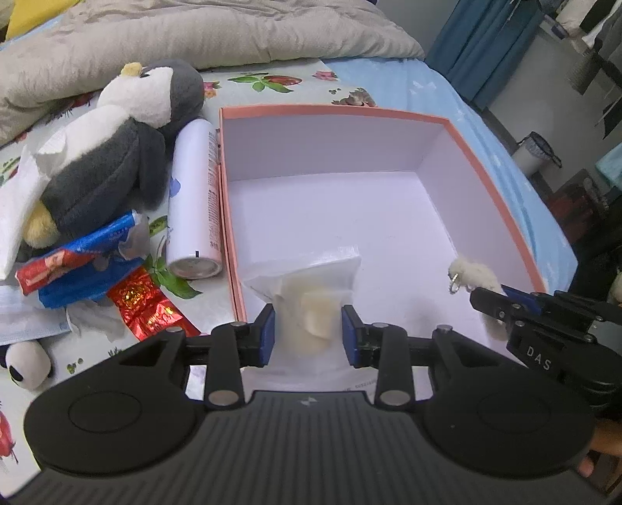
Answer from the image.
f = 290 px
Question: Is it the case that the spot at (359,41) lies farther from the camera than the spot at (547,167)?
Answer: no

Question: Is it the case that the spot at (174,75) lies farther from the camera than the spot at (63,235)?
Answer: yes

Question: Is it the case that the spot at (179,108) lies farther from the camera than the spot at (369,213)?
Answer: no

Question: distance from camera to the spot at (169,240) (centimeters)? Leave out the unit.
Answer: 26.4

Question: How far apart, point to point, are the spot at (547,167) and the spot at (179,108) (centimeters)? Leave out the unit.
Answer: 219.5

